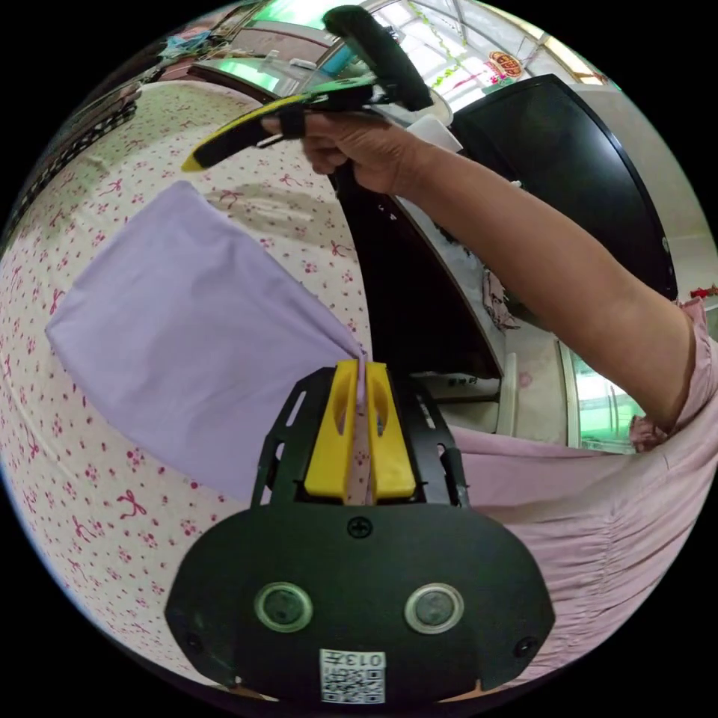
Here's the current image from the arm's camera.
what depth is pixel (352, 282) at about 0.281m
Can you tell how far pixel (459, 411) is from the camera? about 0.731m
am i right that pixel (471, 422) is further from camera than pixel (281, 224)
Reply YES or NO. YES
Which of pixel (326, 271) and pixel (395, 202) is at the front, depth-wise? pixel (326, 271)
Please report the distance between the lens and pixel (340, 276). about 0.269m
